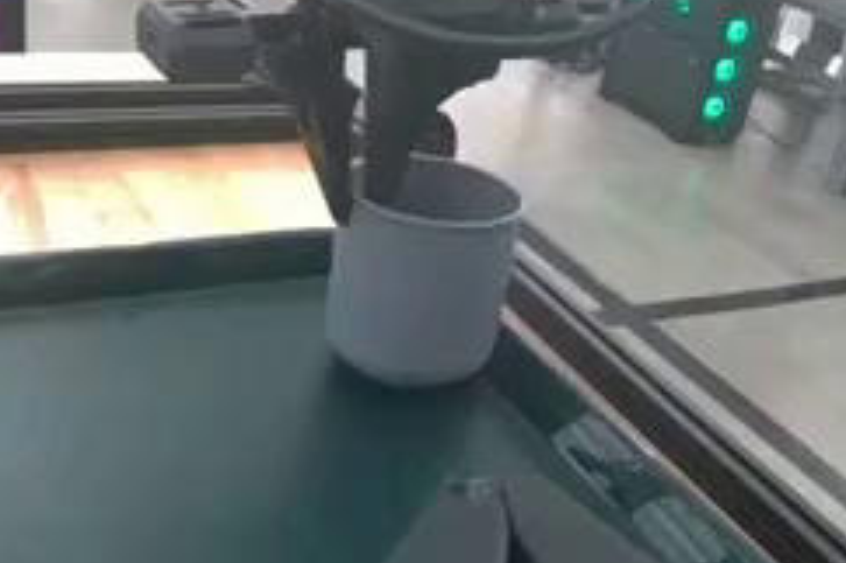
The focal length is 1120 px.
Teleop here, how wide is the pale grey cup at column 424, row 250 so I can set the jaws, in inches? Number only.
3.3
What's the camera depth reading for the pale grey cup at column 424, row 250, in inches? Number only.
20.0
